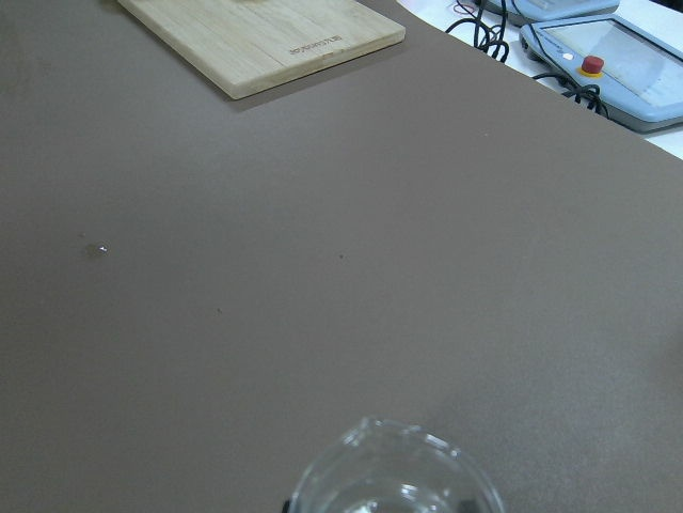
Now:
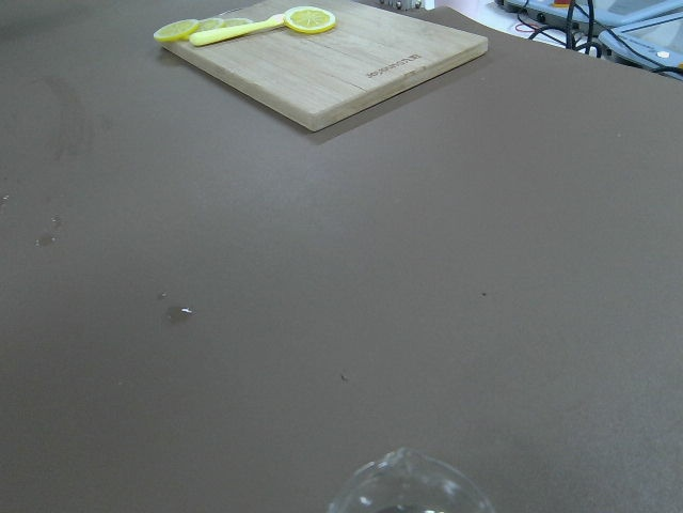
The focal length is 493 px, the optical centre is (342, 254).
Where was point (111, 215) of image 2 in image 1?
[43, 159]
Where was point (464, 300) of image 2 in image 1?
[326, 260]
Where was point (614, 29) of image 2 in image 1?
[534, 24]
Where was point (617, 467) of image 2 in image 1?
[399, 383]
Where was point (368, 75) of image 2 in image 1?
[291, 51]
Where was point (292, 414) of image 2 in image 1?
[178, 333]
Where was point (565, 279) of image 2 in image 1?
[406, 250]
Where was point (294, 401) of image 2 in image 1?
[180, 324]
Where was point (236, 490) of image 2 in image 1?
[127, 383]
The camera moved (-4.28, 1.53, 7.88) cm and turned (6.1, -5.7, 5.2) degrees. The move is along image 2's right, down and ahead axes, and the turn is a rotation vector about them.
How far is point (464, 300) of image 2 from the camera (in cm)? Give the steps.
Match in image 1: (326, 260)
Lens distortion: small
With the camera's turn undone = (326, 260) rotated by (-6.1, 5.7, -5.2) degrees = (378, 312)
Parallax in x = 378 - 464 = -86 px
Pixels from centre = 378 - 342 = 36 px
Depth = (focal length × move right - pixels from centre × move ahead) / parallax = (493 × (-4.28) - 36 × 7.88) / (-86) = (-2110.04 - 283.68) / (-86) = -2393.72 / (-86) = 27.8 cm
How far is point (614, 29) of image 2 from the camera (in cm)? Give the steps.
Match in image 1: (534, 24)
Lens distortion: small
With the camera's turn undone = (534, 24) rotated by (-6.1, 5.7, -5.2) degrees = (563, 59)
Parallax in x = 563 - 614 = -51 px
Pixels from centre = 563 - 342 = 221 px
Depth = (focal length × move right - pixels from centre × move ahead) / parallax = (493 × (-4.28) - 221 × 7.88) / (-51) = (-2110.04 - 1741.48) / (-51) = -3851.52 / (-51) = 75.5 cm
